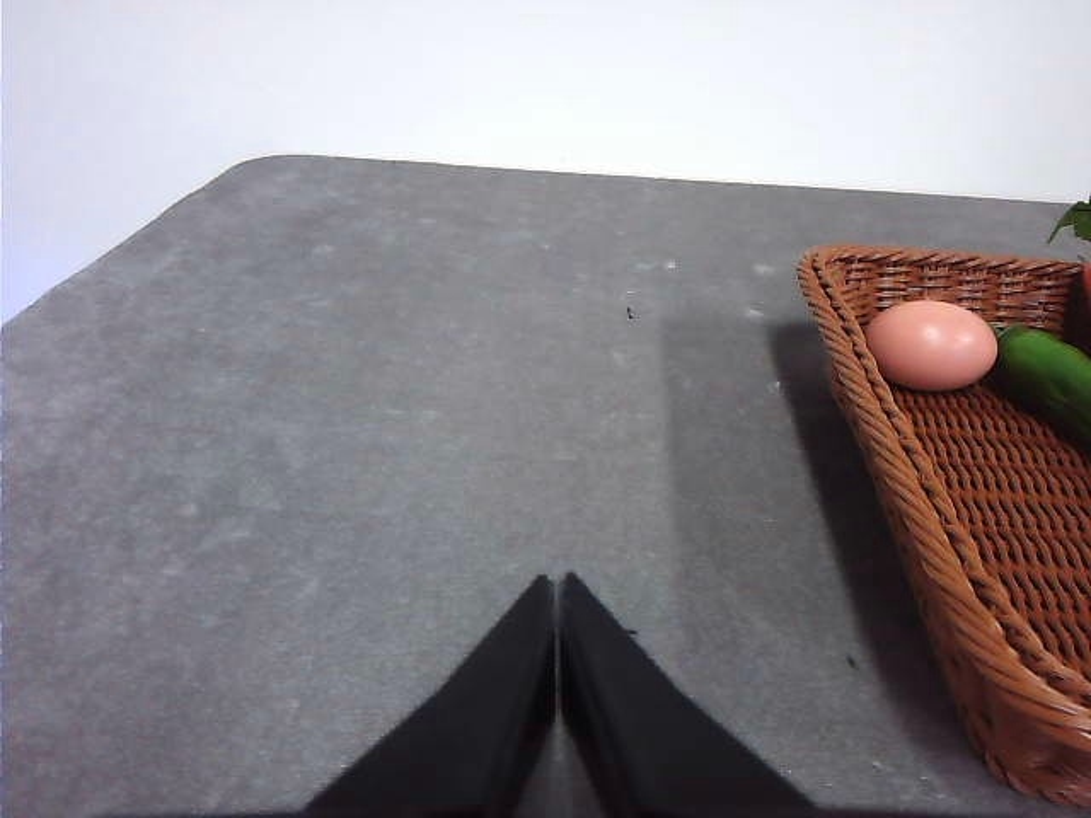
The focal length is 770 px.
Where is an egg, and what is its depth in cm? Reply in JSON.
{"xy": [929, 345], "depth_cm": 36.7}
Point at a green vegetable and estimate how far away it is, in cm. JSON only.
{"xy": [1044, 370], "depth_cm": 36.0}
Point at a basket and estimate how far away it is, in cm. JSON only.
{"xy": [982, 489], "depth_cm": 32.2}
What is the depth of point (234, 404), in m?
0.369
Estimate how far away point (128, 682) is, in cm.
23.9
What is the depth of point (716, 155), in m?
0.703
